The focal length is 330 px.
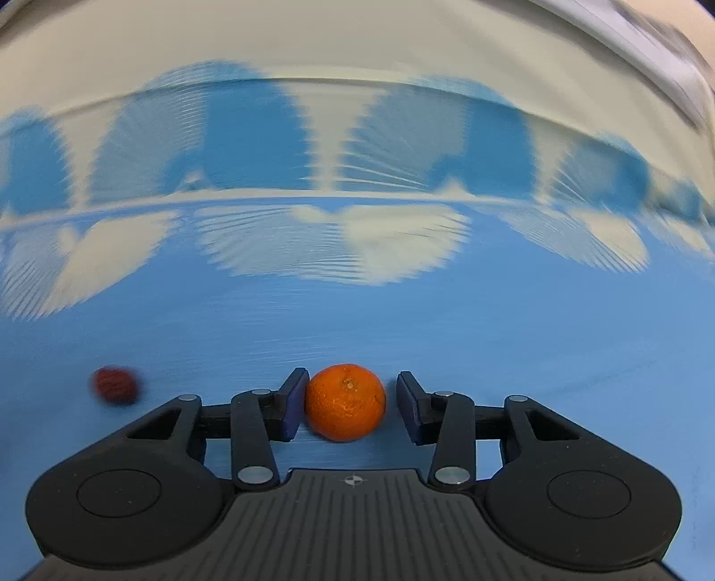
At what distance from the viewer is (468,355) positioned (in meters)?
0.182

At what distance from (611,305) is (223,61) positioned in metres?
0.449

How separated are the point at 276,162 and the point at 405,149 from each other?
5.66 inches

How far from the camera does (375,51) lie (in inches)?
11.76

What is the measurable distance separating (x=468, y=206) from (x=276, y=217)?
212 millimetres

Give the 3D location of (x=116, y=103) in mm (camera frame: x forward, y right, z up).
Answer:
(262, -276, 227)

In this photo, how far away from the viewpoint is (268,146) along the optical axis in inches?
12.81

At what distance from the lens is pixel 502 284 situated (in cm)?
23.7

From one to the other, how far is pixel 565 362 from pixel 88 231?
0.474 meters

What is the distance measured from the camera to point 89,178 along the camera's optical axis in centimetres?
28.5

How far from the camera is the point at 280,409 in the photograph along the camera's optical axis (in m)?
0.098

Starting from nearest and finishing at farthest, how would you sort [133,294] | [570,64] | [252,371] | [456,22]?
[252,371] → [133,294] → [456,22] → [570,64]

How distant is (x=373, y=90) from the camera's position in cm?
31.8

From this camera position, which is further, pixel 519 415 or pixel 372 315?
pixel 372 315

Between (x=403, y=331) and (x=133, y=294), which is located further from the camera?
(x=133, y=294)

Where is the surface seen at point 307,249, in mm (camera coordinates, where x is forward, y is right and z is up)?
(277, -40, 42)

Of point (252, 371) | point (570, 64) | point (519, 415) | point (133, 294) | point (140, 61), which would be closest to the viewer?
point (519, 415)

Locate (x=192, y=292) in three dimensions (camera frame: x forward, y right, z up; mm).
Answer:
(229, -122, 5)

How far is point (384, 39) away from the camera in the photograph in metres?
0.293

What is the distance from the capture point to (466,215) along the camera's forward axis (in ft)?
1.101

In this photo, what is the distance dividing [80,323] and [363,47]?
38.9 cm

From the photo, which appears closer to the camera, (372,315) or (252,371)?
(252,371)

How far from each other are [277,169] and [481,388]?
296 mm
